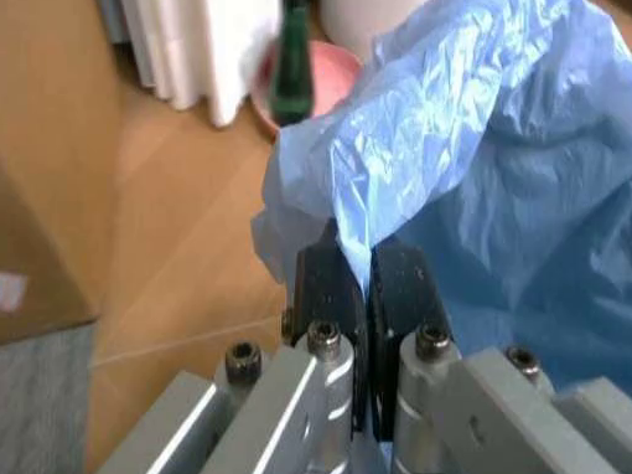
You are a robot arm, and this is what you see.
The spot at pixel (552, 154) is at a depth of 20.8cm.
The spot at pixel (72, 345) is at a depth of 47.9cm.
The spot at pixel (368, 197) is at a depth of 10.9cm.
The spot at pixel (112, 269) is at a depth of 52.7cm.
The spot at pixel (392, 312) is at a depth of 9.6cm.
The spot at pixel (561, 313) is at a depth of 24.1cm.
